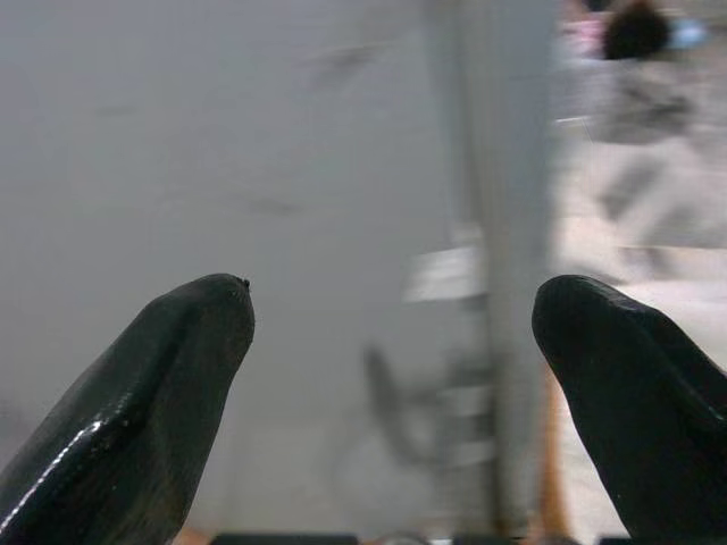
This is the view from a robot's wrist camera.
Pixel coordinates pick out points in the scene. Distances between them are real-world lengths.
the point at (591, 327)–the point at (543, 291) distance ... 2 centimeters.
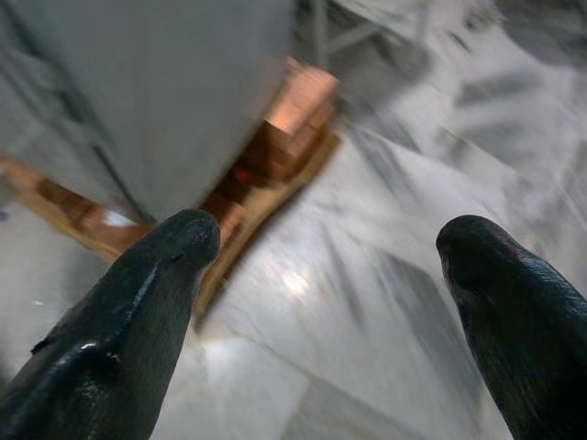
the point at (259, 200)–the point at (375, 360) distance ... 42 centimeters.
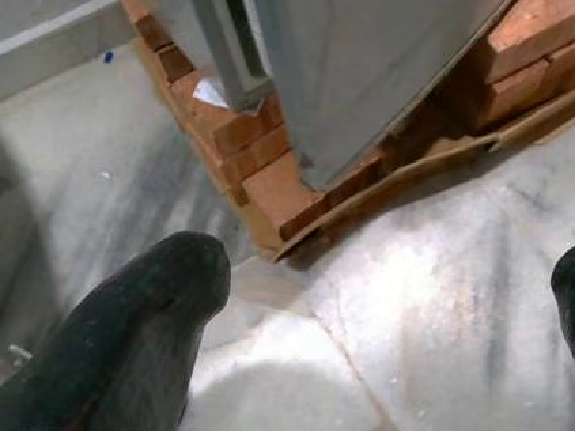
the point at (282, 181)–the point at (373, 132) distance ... 23 centimeters.
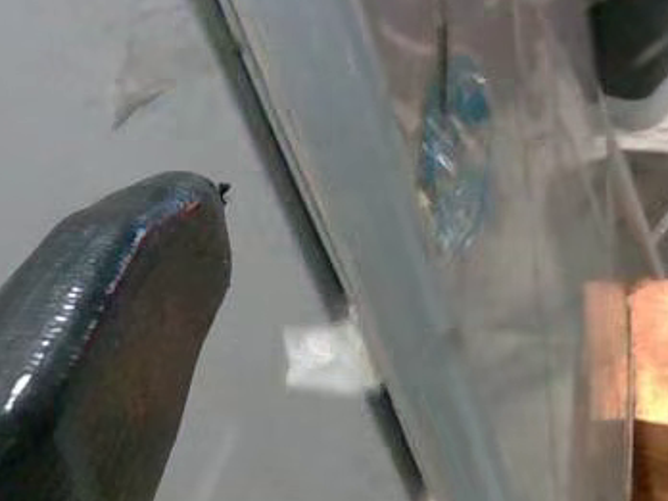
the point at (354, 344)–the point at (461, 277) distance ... 5 centimeters.
